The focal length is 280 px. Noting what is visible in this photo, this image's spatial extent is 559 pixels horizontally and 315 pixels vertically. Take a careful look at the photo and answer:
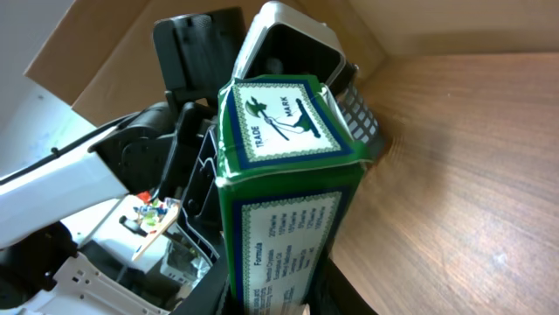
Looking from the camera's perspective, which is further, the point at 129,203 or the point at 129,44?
the point at 129,203

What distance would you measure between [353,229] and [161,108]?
412 millimetres

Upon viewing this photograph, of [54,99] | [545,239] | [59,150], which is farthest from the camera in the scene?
[54,99]

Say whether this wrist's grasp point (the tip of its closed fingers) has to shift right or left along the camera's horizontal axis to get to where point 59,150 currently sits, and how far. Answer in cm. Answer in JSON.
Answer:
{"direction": "left", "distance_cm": 20.0}

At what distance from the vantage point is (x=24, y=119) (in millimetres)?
2093

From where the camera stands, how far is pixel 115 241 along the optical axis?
2324mm

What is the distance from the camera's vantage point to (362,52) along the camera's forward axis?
88.3 centimetres

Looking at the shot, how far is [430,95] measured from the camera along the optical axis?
617 millimetres

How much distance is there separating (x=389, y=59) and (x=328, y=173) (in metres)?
0.952

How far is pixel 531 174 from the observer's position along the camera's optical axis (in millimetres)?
361

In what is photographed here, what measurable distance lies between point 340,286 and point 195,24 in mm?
198

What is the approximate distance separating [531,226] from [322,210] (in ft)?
1.318

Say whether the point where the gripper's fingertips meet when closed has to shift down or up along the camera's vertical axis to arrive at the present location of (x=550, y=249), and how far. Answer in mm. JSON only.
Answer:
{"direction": "down", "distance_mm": 64}

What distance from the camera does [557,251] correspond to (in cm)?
29.6

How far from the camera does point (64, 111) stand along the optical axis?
6.920 ft

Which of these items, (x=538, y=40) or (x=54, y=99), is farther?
(x=54, y=99)

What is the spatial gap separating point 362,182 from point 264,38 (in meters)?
0.510

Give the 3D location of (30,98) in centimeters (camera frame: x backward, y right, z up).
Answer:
(-205.6, -180.9, 42.9)

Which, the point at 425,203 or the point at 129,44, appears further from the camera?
the point at 129,44

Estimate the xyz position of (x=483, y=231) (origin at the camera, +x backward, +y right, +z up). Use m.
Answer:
(-0.359, 0.265, -0.095)

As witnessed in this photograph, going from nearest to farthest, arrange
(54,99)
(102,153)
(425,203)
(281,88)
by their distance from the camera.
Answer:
(281,88) → (102,153) → (425,203) → (54,99)

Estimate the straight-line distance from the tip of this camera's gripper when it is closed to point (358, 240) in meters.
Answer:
0.449

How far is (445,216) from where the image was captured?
1.349 feet

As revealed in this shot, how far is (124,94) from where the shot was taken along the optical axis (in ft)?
2.749

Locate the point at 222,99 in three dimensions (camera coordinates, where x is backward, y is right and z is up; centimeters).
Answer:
(-6.2, -1.2, 1.3)

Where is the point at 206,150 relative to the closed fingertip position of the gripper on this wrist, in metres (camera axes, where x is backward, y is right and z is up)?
(-0.049, -0.035, 0.038)

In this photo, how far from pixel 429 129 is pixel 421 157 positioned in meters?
0.071
